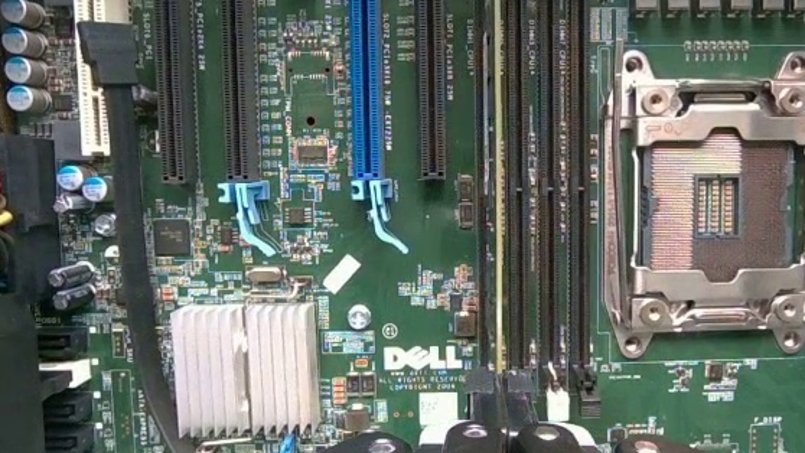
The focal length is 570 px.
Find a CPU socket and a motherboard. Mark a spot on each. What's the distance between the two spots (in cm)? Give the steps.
CPU socket: at (716, 163), depth ≈ 19.0 cm
Motherboard: at (472, 114), depth ≈ 19.0 cm
Difference in the image plane ≈ 8.4 cm
Depth difference = 19.0 - 19.0 = 0.0 cm
Total distance = √(difference in the image plane² + depth difference²) = √(8.4² + 0.0²) = 8.4 cm
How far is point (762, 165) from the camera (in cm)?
19.1
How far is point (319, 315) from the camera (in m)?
0.193
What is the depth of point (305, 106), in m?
0.188
